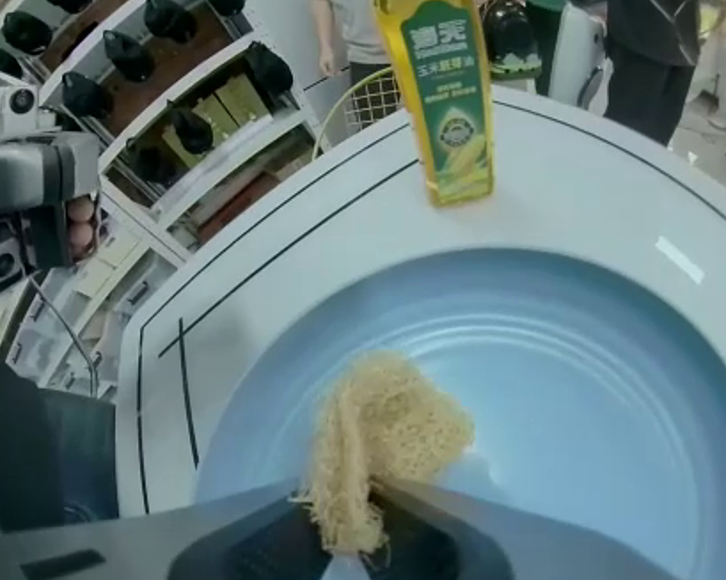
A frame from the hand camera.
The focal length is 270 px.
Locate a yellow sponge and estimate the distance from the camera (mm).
[380, 424], 106 millimeters
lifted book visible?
no
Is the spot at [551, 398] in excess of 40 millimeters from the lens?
yes
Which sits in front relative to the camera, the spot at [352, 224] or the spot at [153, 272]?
the spot at [352, 224]
